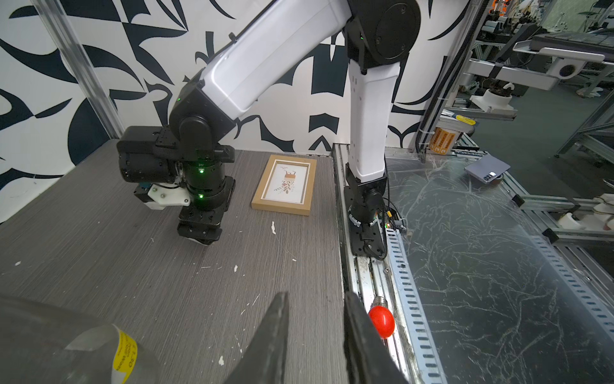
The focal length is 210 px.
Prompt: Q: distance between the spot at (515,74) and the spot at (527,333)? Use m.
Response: Approximately 0.559m.

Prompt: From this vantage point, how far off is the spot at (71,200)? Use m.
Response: Approximately 0.503m.

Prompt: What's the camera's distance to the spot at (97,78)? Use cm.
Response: Approximately 62.8cm.

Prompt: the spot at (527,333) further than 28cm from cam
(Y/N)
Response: Y.

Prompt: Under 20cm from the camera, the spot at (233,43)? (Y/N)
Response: N.

